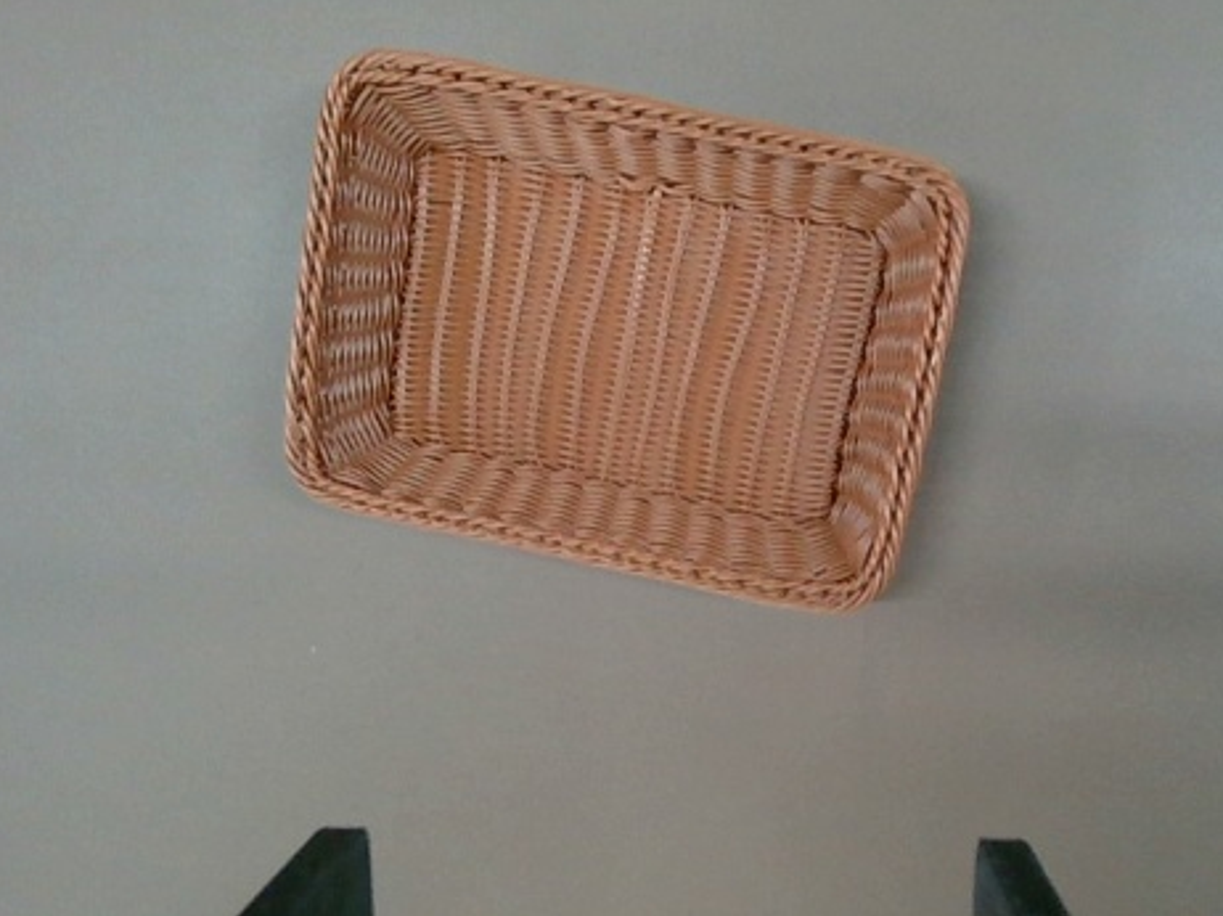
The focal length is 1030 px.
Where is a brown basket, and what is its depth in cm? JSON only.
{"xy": [610, 329], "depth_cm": 60.0}
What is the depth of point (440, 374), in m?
0.610
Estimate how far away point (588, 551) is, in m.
0.562
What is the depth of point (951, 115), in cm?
57.3
